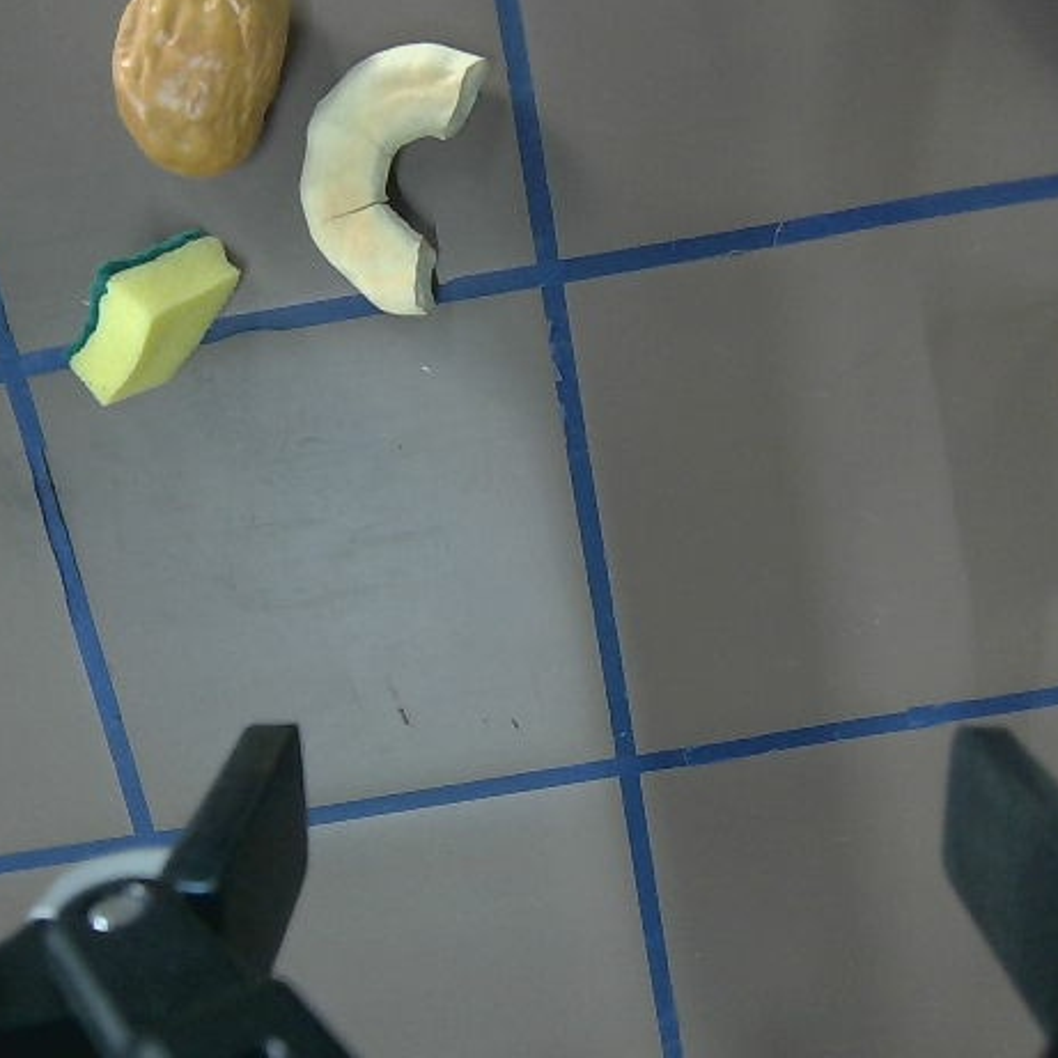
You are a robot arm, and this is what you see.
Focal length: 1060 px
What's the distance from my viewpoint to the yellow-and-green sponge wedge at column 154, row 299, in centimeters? approximately 40.9 cm
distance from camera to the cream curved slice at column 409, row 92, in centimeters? approximately 40.9 cm
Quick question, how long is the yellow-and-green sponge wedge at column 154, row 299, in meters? approximately 0.081 m
